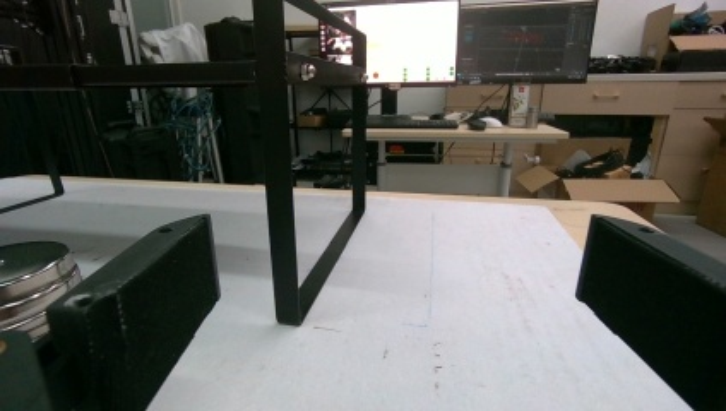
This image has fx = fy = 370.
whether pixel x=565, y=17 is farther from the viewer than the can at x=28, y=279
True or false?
true
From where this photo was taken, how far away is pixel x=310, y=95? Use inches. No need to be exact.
approx. 130 in
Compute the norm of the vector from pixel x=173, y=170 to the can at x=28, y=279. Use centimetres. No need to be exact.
approx. 220 cm
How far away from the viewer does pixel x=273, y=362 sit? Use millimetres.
approx. 190 mm
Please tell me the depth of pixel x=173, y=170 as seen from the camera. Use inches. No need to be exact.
approx. 82 in
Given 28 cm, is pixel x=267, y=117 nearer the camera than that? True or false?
true
